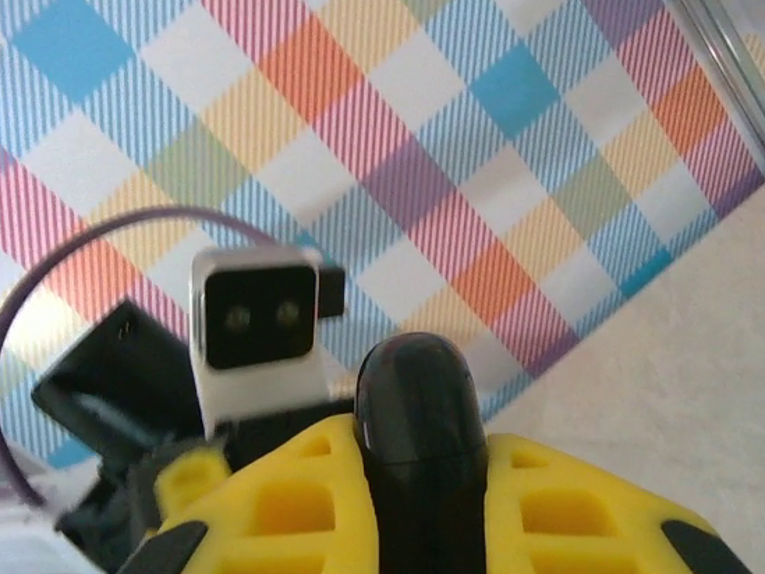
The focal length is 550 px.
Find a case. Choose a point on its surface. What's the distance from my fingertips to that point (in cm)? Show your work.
Where the fingertips would meet: at (432, 460), depth ≈ 9.3 cm
Case: at (418, 435), depth ≈ 7.5 cm
Ahead = object depth - fingertip depth = 7.5 - 9.3 = -1.8 cm
Right of the fingertips ≈ -0.2 cm
Down from the fingertips ≈ -1.0 cm
Straight-line distance = √(ahead² + right² + down²) = √((-1.8)² + (-0.2)² + (-1.0)²) = 2.1 cm
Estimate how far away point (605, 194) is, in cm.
73.2
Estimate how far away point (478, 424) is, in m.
0.081
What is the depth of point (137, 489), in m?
0.173
